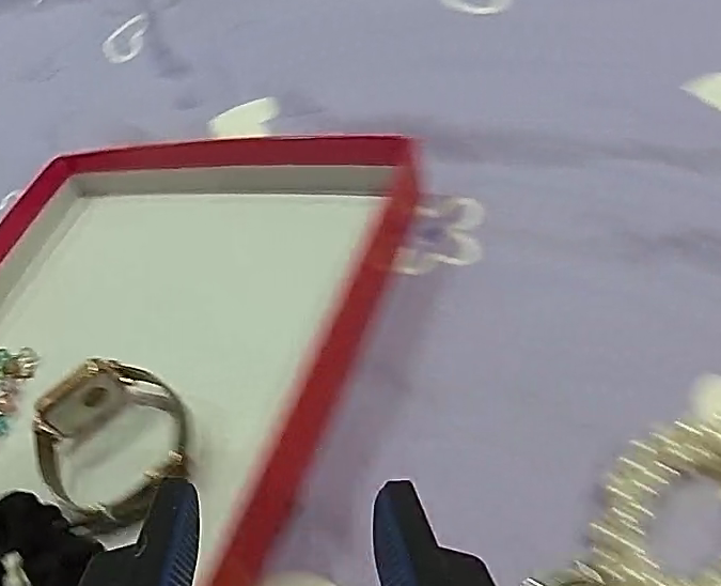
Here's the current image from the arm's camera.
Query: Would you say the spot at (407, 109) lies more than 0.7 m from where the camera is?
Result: No
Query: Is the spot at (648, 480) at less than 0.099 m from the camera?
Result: No
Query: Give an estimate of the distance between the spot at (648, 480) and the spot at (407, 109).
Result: Around 0.200 m.
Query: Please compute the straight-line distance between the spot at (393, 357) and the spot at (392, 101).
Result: roughly 0.141 m
